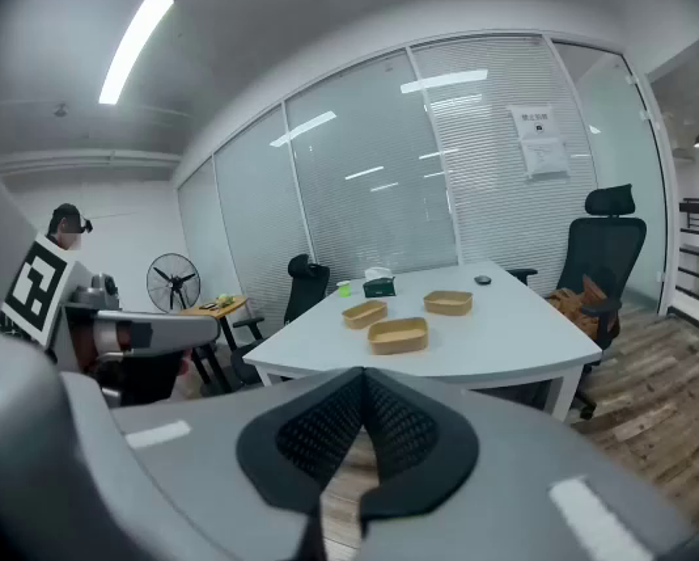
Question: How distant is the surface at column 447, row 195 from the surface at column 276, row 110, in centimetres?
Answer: 162.9 centimetres

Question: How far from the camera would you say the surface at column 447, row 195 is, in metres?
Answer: 1.095 metres

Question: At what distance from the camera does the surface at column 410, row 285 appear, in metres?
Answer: 1.019 metres

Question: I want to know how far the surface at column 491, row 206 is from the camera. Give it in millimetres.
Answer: 1000 millimetres

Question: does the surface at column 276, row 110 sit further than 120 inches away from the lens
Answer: no

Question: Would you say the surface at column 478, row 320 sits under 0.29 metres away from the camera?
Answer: no

